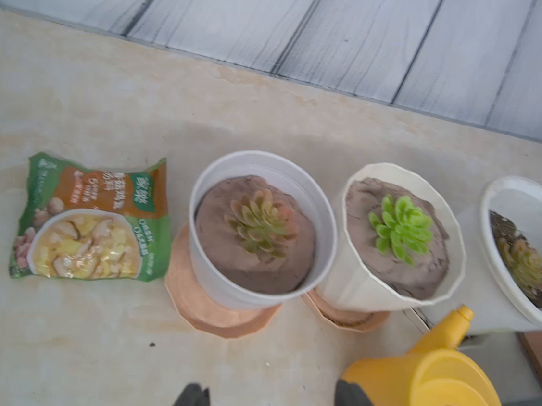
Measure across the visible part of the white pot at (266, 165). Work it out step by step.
Actual size ≈ 13.5 cm
Edge pixels: (258, 151), (266, 307)
Apparent size = √((266 - 258)² + (307 - 151)²) = 156 px
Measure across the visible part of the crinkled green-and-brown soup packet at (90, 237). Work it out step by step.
Actual size ≈ 11.2 cm
Edge pixels: (89, 279), (92, 169)
Apparent size = √((92 - 89)² + (279 - 169)²) = 110 px
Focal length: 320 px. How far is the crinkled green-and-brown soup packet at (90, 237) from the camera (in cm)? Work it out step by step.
Distance = focal length · actual size / apparent size = 320 · 11.2 / 110 = 32.6 cm
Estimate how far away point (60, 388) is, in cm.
28.0
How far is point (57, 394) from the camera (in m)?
0.278
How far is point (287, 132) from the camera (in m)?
0.486
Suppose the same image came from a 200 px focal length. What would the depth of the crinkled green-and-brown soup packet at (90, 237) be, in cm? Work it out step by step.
Distance = focal length · actual size / apparent size = 200 · 11.2 / 110 = 20.4 cm
